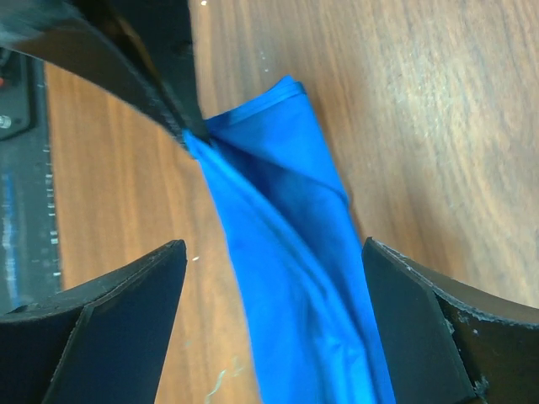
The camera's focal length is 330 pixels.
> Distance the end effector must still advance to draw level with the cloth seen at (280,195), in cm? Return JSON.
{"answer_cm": 6.7}
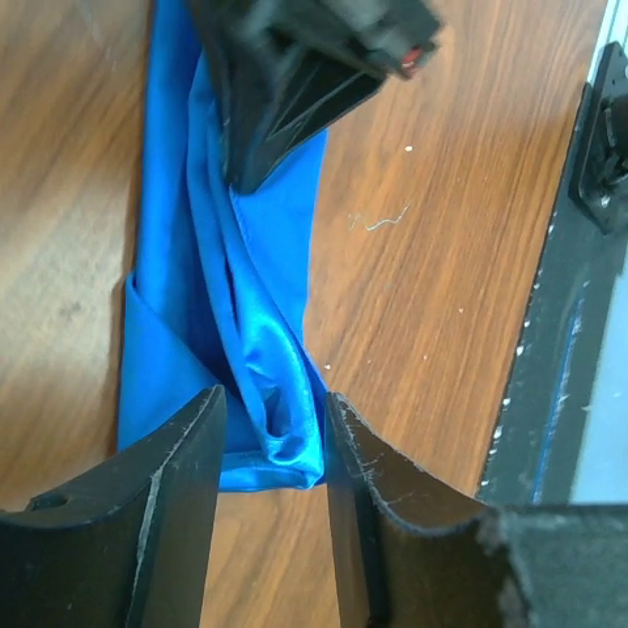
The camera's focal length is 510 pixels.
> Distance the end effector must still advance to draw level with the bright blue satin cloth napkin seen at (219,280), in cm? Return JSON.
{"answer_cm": 6.6}
